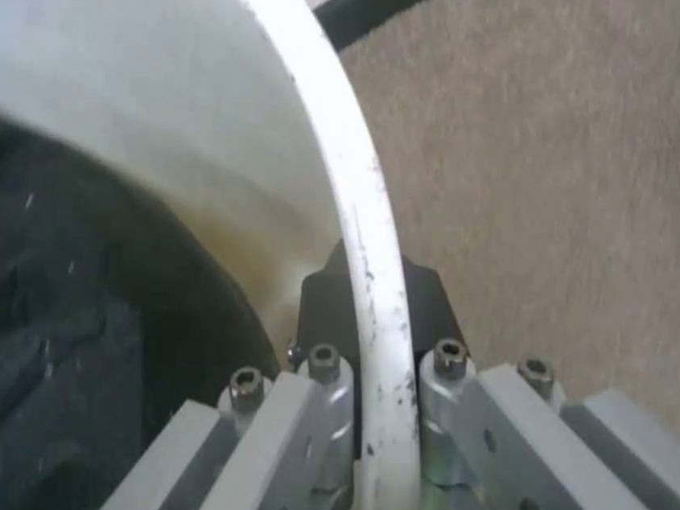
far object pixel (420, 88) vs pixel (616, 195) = pixel (420, 88)
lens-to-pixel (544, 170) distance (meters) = 0.370
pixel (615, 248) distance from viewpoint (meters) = 0.343
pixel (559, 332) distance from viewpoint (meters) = 0.339
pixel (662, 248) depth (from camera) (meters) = 0.335
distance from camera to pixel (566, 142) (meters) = 0.372
